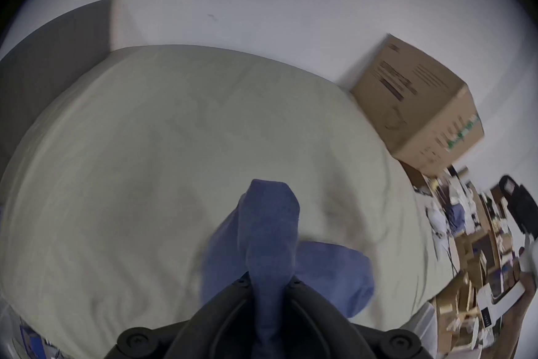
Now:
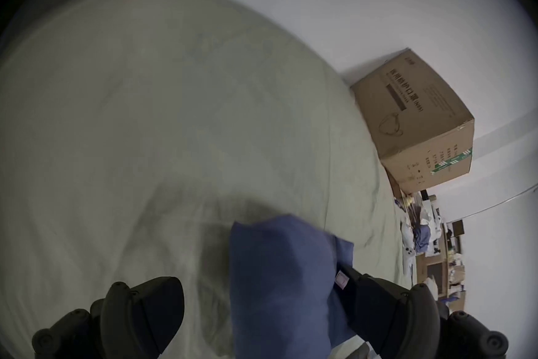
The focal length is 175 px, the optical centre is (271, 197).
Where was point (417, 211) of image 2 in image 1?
[445, 191]
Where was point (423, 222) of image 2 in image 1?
[453, 200]
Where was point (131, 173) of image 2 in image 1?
[189, 225]
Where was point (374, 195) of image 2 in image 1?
[386, 193]
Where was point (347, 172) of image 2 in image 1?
[351, 181]
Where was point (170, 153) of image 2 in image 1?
[209, 208]
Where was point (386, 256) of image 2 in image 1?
[409, 246]
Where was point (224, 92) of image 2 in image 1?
[234, 152]
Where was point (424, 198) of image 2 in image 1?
[452, 174]
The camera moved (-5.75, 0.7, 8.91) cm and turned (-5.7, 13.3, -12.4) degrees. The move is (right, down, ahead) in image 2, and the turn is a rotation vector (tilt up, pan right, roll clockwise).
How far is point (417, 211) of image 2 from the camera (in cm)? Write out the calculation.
Match in image 1: (445, 191)
Lens distortion: too large to triangulate
Depth by eye ≈ 86.9 cm
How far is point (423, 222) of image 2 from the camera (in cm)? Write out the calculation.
Match in image 1: (453, 200)
Lens distortion: too large to triangulate
Depth by eye ≈ 78.2 cm
